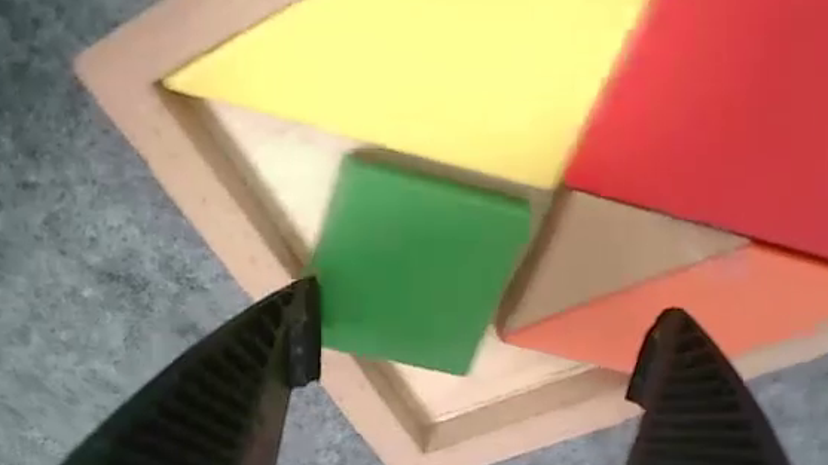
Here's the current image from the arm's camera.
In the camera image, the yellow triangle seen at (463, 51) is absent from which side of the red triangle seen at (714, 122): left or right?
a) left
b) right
b
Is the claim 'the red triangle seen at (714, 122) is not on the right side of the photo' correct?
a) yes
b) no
b
